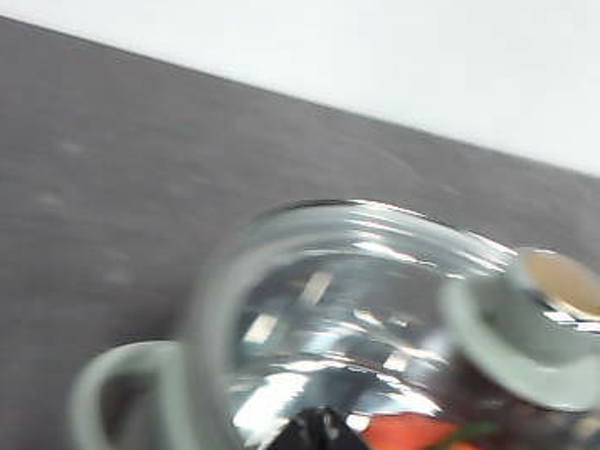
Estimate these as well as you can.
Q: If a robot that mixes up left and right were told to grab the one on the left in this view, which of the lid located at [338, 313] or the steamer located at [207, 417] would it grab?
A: the lid
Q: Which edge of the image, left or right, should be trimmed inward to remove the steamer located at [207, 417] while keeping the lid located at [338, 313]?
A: left
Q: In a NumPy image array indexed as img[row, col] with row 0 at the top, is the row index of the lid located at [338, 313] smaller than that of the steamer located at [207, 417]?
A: yes
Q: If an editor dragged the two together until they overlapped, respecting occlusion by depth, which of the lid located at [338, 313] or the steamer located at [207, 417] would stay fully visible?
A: the steamer
